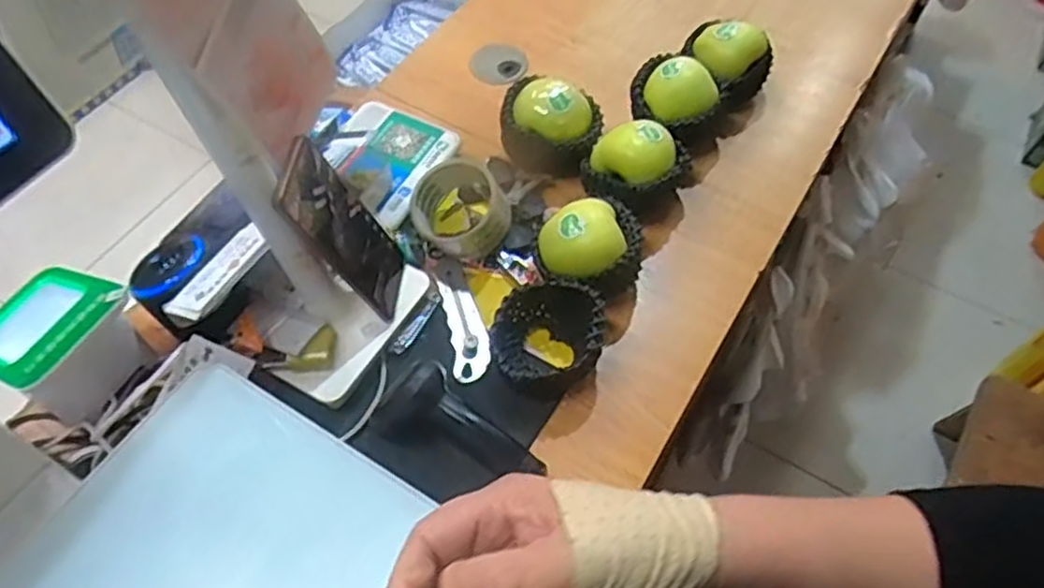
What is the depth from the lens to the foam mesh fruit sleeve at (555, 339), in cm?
63.9
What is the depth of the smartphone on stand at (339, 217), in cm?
61.3
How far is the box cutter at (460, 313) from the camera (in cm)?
67.6
